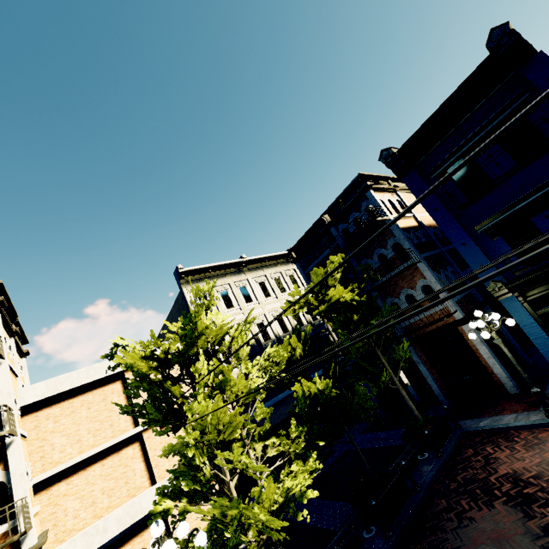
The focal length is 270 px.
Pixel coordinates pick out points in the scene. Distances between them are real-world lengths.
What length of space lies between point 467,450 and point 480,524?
3377 millimetres

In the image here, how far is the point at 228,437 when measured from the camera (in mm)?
6582

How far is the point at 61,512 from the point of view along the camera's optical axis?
9914 millimetres

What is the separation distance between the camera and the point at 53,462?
10461mm

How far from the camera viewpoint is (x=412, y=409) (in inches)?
429

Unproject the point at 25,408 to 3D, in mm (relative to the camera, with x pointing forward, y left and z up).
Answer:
(10844, 9844, -5303)

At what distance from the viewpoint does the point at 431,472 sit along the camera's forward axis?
29.4ft

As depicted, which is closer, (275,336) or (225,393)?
(225,393)

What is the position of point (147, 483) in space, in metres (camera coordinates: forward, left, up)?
(11.45, 5.28, -8.72)

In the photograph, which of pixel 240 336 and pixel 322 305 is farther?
pixel 322 305

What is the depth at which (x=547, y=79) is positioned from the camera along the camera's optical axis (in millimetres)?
8891

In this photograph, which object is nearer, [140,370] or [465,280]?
[465,280]

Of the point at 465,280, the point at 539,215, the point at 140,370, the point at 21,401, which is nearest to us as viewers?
the point at 465,280

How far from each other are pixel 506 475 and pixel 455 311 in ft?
20.3

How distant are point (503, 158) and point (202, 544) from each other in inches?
573

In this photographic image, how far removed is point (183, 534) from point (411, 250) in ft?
42.4

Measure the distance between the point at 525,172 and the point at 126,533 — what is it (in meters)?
19.9

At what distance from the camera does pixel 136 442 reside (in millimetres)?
11969

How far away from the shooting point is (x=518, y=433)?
350 inches

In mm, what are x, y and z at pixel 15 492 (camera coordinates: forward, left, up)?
(7969, 7533, -6338)

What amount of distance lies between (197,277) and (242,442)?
12.8m

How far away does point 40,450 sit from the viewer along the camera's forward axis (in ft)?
34.3

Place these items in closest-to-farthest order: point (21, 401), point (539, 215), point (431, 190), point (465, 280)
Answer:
point (431, 190), point (465, 280), point (539, 215), point (21, 401)
